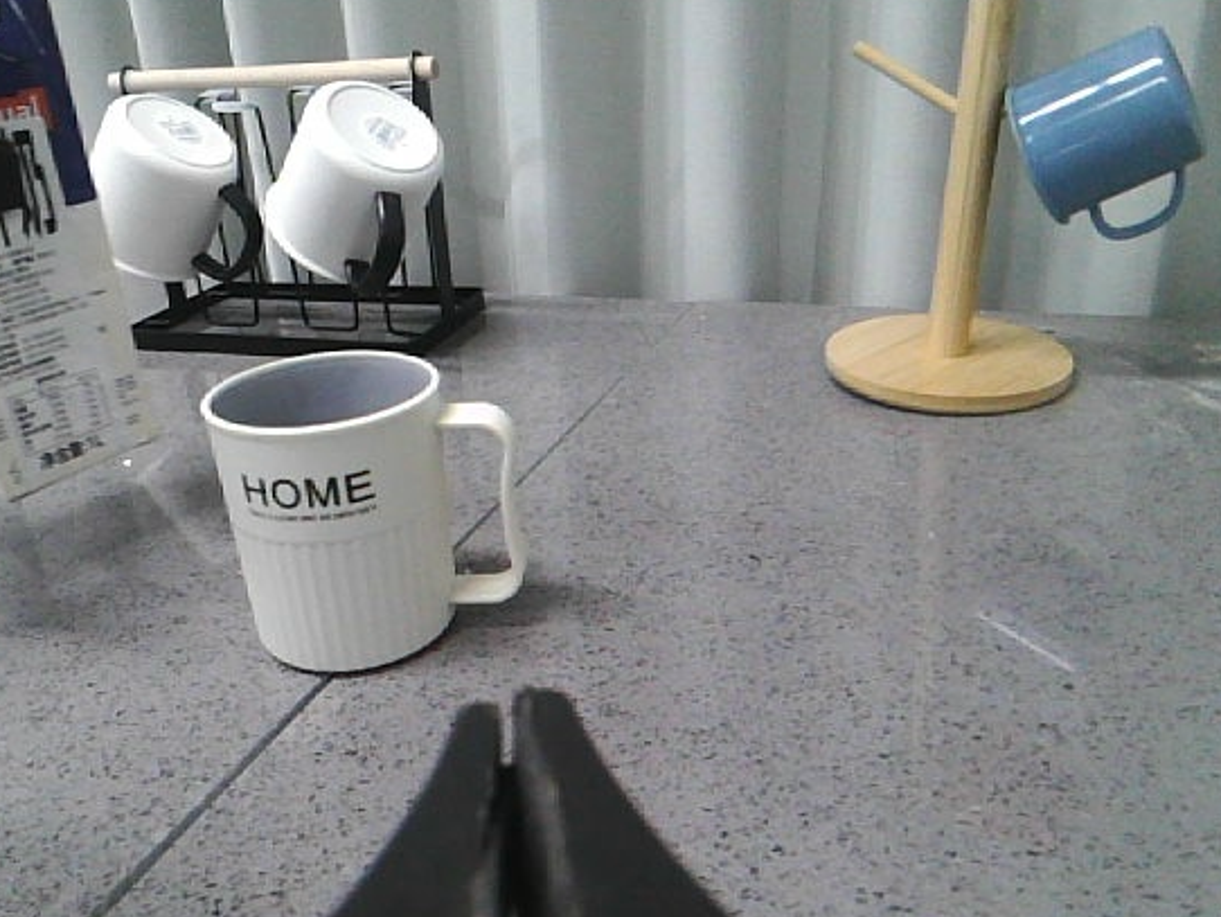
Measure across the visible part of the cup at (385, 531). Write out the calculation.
True span ≈ 11.5 cm
Edge pixels: (339, 352), (416, 651)
Apparent span = √((416 − 339)² + (651 − 352)²) = 309 px
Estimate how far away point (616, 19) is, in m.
0.74
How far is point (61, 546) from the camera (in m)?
0.51
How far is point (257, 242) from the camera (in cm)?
72.8
